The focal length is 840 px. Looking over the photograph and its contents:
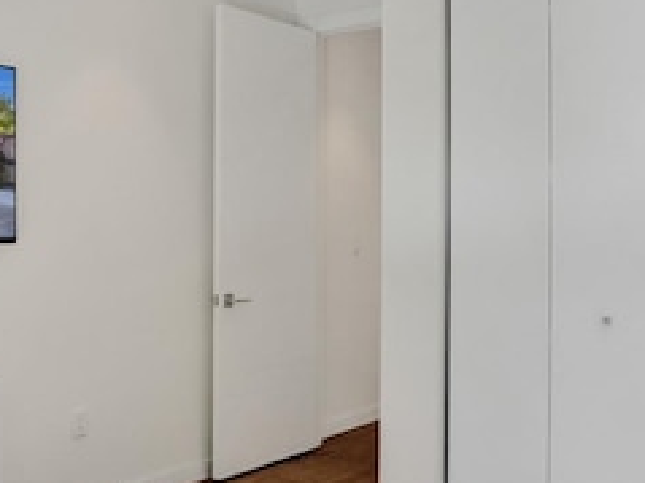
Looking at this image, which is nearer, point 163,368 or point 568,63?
point 568,63

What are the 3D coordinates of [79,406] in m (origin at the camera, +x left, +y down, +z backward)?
(1.07, 0.72, -3.63)

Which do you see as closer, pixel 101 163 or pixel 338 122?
pixel 101 163

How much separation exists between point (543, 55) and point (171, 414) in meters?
2.36

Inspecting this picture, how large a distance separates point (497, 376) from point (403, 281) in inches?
22.1

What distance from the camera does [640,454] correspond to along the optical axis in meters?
3.26

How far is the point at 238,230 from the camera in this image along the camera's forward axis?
4253 millimetres

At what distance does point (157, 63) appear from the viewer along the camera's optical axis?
3.98 meters

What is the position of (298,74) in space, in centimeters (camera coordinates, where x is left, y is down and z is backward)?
(14, -91, -461)

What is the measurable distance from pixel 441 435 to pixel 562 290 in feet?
2.73

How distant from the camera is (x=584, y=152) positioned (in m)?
3.36

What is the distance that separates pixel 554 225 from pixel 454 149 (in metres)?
0.54

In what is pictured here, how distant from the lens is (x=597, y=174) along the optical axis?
10.9 ft

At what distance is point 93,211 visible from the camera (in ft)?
12.0

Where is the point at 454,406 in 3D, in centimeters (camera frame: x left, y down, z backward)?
(-56, 71, -371)

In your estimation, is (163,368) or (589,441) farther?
(163,368)

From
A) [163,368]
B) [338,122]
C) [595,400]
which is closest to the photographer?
[595,400]

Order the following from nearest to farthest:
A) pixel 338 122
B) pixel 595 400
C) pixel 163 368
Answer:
pixel 595 400, pixel 163 368, pixel 338 122

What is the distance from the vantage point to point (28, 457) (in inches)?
135

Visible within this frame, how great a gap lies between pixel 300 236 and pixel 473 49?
1.51m

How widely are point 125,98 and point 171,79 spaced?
12.6 inches

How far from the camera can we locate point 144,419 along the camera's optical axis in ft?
12.9

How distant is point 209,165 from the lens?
4262 millimetres
